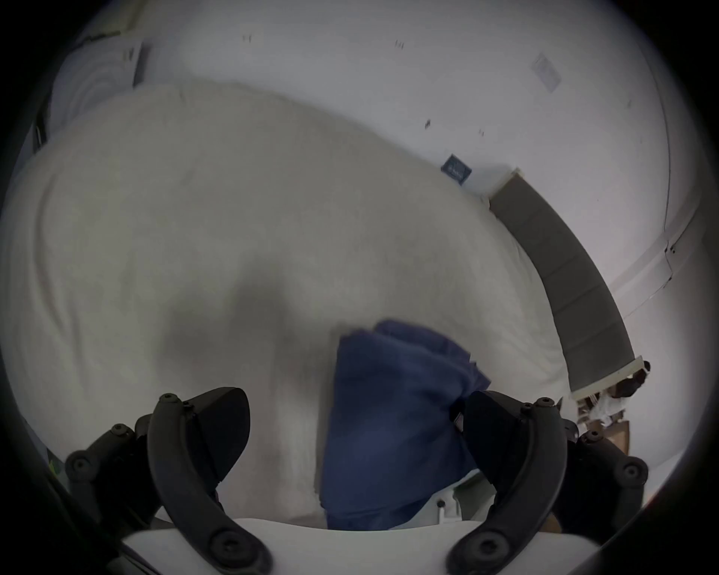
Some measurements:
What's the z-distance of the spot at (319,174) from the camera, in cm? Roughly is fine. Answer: It's 34 cm away.
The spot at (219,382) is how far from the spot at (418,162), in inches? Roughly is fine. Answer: Estimated: 39 in.
